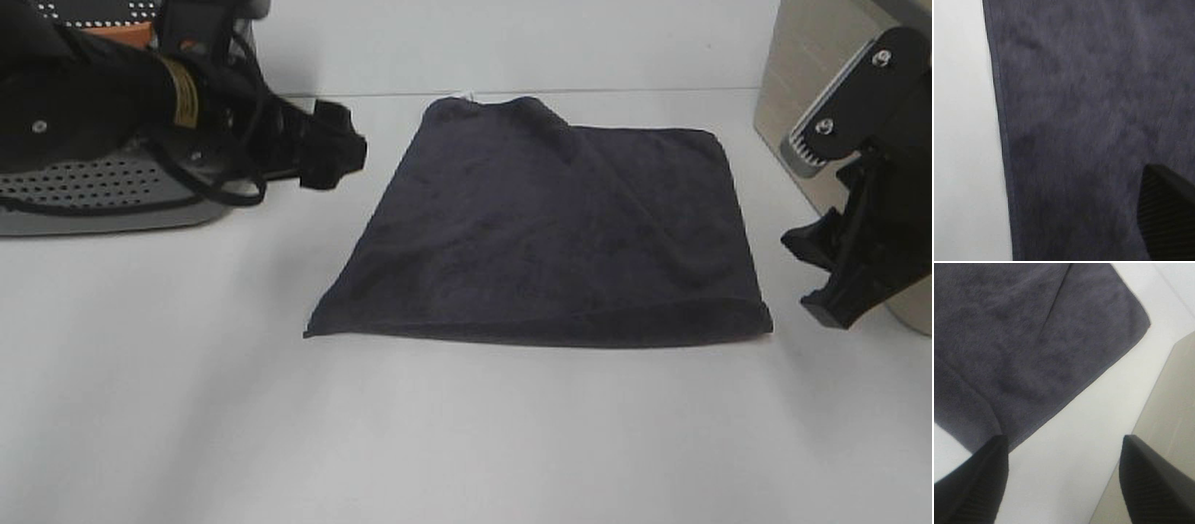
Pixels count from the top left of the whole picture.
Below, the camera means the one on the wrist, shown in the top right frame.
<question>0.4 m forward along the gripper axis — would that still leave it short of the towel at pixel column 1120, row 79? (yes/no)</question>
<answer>No</answer>
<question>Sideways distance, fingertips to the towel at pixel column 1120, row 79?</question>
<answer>8.0 cm to the right</answer>
